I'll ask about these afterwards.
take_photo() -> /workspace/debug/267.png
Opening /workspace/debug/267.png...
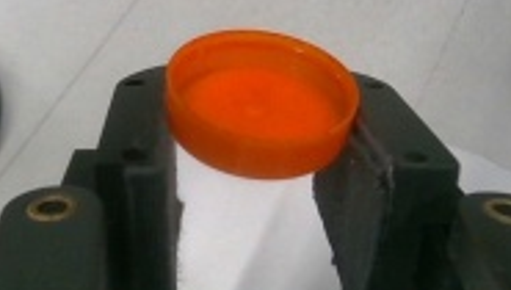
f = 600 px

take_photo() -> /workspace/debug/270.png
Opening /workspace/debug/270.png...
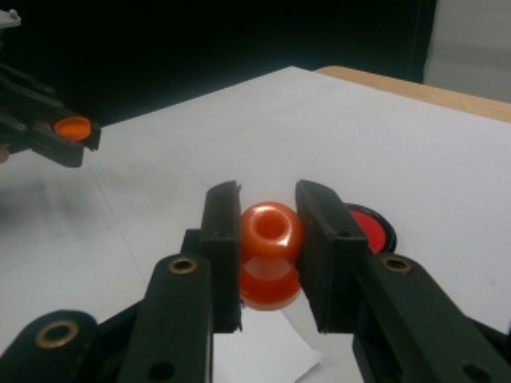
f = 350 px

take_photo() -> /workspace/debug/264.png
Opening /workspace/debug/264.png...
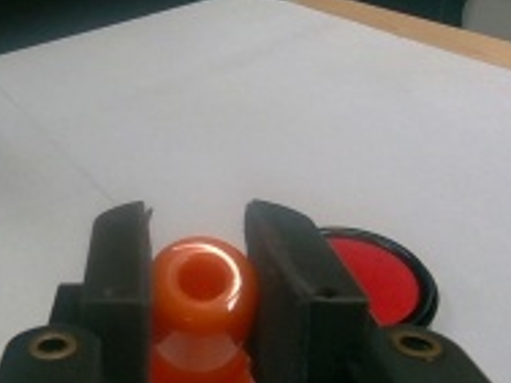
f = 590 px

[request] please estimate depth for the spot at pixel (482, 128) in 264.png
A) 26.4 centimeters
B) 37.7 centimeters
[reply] B
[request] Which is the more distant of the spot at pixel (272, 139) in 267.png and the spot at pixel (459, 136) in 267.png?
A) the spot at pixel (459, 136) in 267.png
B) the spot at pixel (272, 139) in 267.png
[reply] A
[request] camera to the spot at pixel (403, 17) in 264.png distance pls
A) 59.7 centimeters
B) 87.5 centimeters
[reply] A
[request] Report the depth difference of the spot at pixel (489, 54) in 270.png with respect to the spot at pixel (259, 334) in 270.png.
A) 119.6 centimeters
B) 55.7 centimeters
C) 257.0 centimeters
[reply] A
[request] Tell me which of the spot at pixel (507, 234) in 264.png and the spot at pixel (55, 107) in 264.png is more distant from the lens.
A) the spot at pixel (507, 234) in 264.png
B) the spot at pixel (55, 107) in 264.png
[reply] B
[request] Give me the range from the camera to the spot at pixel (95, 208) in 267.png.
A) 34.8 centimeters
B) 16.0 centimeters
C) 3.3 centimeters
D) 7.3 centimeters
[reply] D
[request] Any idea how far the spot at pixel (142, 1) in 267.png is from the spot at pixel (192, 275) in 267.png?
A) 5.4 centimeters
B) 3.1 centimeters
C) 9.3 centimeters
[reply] C
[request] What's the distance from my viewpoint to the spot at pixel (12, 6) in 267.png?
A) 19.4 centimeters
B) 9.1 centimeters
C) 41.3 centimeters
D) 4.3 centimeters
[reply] A
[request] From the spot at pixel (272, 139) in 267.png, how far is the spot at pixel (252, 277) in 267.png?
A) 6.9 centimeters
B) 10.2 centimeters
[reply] A
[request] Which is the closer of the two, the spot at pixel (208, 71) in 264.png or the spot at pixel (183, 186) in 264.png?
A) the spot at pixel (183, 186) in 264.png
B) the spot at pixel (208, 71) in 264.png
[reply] A
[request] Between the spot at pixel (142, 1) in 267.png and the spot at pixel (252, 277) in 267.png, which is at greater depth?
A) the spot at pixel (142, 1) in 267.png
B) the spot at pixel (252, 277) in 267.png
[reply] A
